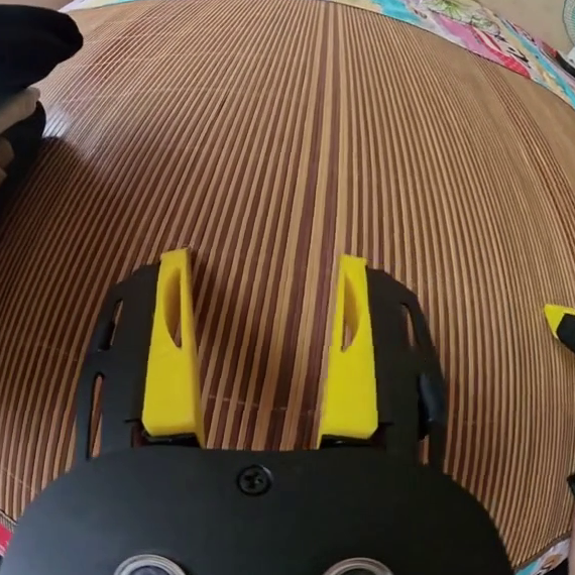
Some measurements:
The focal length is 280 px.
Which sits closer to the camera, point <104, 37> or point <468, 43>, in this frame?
point <104, 37>
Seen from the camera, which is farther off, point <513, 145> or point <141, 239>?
point <513, 145>
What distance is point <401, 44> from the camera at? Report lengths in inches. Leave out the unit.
12.2
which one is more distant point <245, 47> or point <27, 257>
point <245, 47>
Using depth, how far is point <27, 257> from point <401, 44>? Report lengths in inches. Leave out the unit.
20.4
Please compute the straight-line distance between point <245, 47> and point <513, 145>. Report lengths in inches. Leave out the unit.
13.3
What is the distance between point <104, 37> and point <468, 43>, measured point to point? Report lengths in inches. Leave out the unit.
28.2
